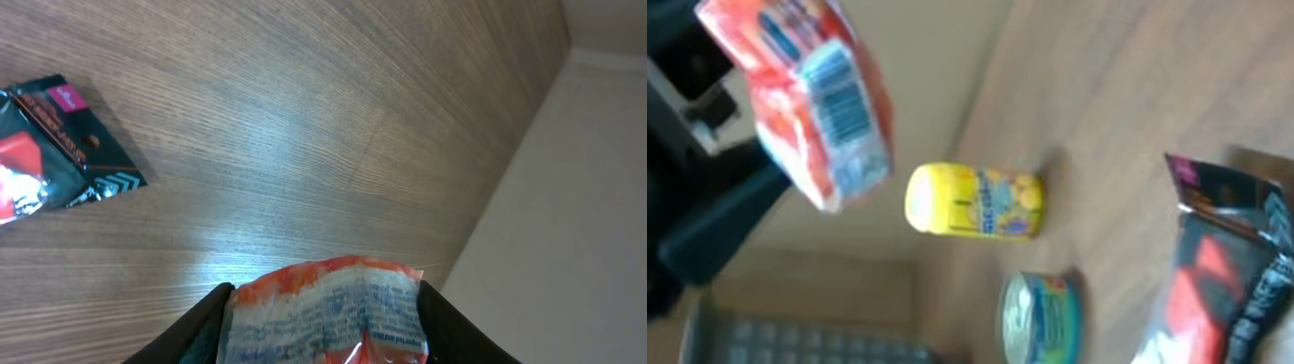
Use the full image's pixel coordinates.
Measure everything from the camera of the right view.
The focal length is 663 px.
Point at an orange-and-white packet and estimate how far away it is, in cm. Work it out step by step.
Location: (796, 76)
Opposite edges: (753, 110), (861, 45)
Apparent size = √((861 − 753)² + (110 − 45)²) = 126 px
Actual size ≈ 3.3 cm
Depth = focal length × actual size ÷ apparent size = 663 × 3.3 ÷ 126 = 17.4 cm
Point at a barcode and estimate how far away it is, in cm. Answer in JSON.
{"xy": [849, 102], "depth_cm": 17.6}
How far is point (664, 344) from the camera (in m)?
1.006
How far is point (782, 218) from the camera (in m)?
1.028
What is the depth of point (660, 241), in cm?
21.8
